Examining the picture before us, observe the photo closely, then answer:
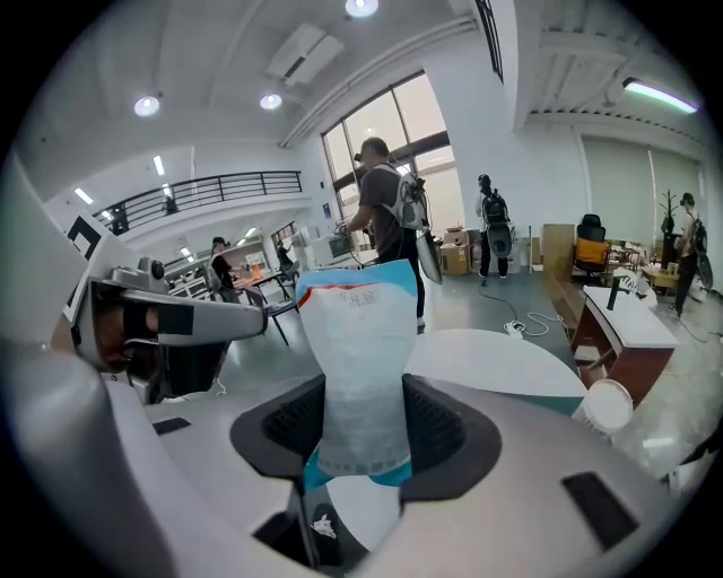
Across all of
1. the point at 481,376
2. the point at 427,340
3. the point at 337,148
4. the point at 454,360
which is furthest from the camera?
the point at 337,148

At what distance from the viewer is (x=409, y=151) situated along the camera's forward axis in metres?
3.298

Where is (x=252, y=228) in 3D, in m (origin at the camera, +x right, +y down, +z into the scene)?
(-4.240, -2.331, 5.546)

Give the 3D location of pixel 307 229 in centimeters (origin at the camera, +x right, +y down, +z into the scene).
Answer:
(-205.2, -217.2, 574.2)

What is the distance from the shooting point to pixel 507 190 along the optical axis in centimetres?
227.6

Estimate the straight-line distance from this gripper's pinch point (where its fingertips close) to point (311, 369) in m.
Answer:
1.574

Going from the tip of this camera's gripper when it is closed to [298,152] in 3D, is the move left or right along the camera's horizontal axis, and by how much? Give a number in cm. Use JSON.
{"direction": "left", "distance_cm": 240.0}

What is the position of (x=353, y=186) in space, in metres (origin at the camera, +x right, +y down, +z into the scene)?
(-0.374, -3.139, 4.701)

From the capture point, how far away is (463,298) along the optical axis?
2023 millimetres

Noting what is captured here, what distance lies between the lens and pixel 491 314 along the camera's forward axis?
1.555 metres

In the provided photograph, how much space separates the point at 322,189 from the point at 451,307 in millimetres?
5281

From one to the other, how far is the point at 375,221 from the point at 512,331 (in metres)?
1.486

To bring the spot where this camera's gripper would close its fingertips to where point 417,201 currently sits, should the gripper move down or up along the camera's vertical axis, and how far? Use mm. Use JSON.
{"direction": "up", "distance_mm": 657}

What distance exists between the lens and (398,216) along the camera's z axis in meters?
1.081

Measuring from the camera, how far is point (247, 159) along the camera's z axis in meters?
3.895

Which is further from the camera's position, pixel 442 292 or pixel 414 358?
pixel 442 292

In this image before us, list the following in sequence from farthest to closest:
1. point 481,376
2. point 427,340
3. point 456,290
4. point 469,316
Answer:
point 456,290 → point 469,316 → point 427,340 → point 481,376

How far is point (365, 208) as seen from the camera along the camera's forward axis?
1102 mm

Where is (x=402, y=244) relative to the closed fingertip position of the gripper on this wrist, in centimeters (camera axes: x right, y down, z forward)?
(27.2, -38.1, 107.1)

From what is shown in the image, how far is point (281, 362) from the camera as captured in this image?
1.591m

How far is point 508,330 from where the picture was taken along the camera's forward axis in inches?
49.06

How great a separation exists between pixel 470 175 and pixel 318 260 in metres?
3.256

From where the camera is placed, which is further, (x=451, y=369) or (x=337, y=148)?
(x=337, y=148)

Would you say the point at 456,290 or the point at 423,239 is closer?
the point at 423,239

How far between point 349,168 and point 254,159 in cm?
308.0

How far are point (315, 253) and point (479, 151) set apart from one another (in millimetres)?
3476

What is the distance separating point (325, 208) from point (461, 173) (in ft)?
13.439
